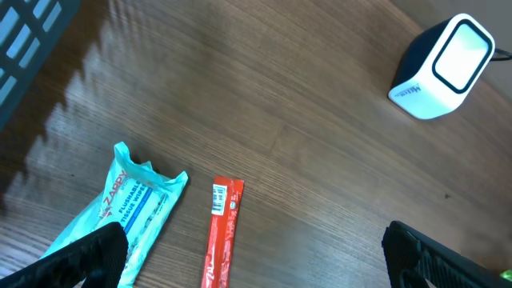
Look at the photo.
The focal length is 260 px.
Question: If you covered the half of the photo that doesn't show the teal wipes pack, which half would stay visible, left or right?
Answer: left

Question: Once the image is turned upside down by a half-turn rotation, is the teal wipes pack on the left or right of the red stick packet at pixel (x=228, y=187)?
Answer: right

